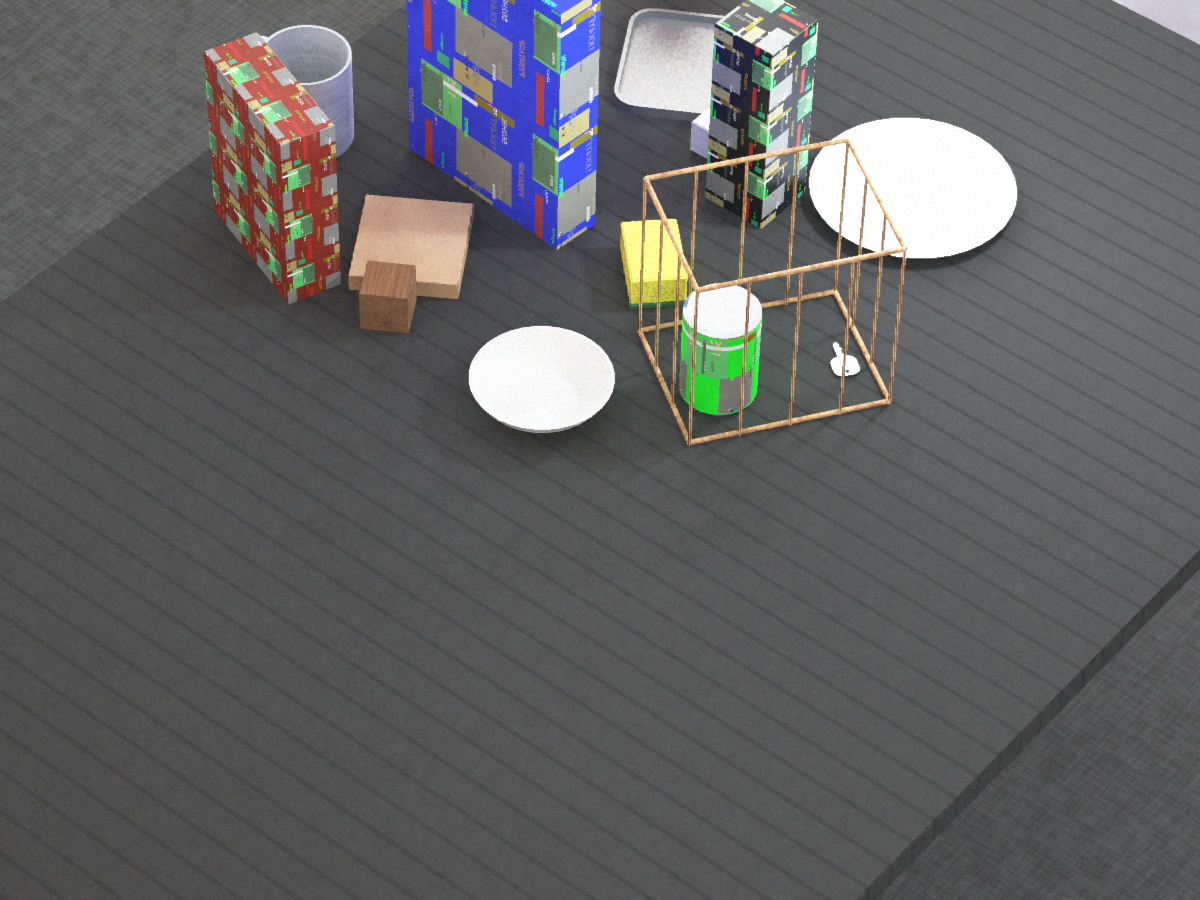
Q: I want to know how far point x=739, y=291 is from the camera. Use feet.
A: 12.3 ft
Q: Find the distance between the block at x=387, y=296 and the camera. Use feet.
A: 12.5 ft
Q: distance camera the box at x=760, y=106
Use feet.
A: 12.6 ft
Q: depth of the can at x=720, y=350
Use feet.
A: 12.2 ft
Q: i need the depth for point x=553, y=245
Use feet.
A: 12.9 ft
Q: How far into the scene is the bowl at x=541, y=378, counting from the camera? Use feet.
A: 12.5 ft
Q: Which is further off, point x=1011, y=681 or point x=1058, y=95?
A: Point x=1058, y=95
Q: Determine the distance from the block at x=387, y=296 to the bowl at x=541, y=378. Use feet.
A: 0.5 ft
